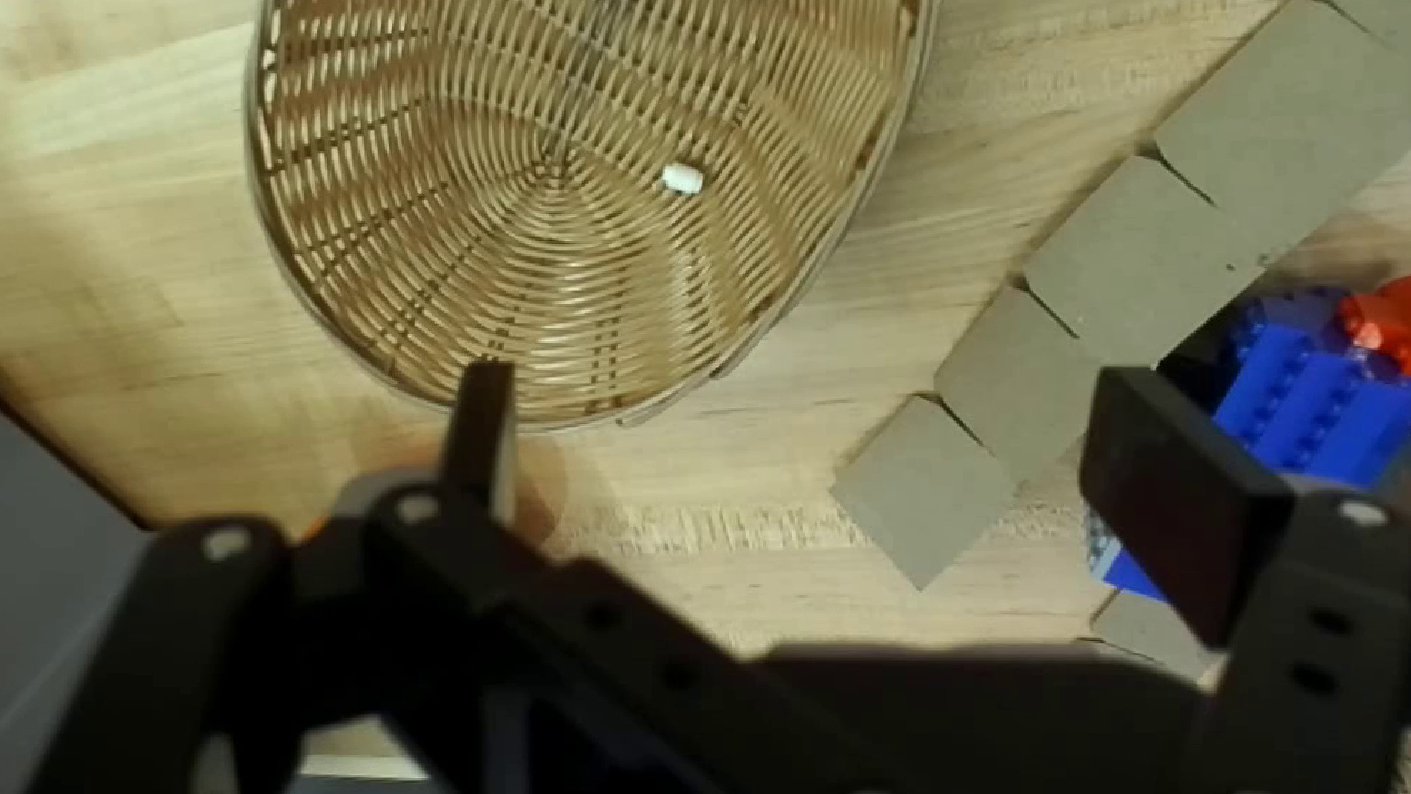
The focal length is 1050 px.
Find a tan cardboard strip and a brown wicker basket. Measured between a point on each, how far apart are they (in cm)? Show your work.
Tan cardboard strip: pixel (923, 489), depth ≈ 34.5 cm
Brown wicker basket: pixel (485, 82), depth ≈ 32.2 cm
Difference across the image ≈ 19.2 cm
Depth difference = 34.5 - 32.2 = 2.3 cm
Distance = sqrt(difference across the image^2 + depth difference^2) = sqrt(19.2^2 + 2.3^2) = 19.3 cm
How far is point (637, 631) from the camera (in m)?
0.088
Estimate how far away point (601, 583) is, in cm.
9.4
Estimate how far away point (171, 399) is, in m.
0.444
